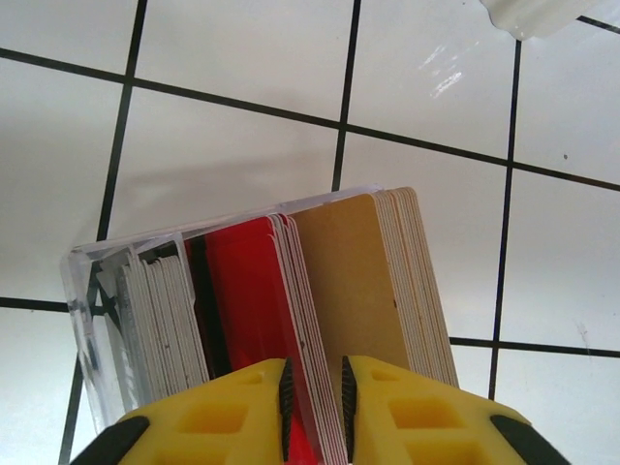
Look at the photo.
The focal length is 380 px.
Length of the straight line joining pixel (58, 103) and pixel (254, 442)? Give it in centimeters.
16.6 cm
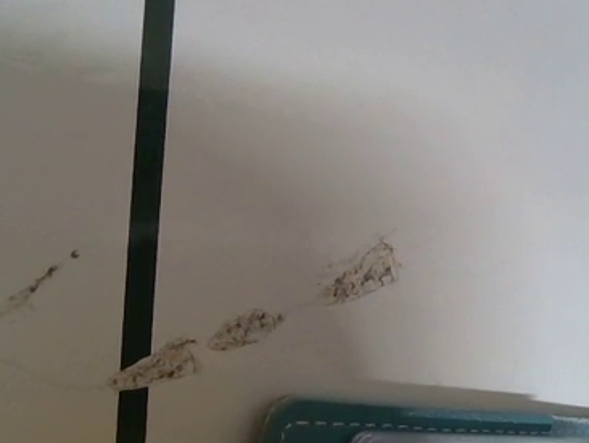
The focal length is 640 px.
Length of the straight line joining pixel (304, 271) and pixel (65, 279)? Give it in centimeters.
3.4 cm
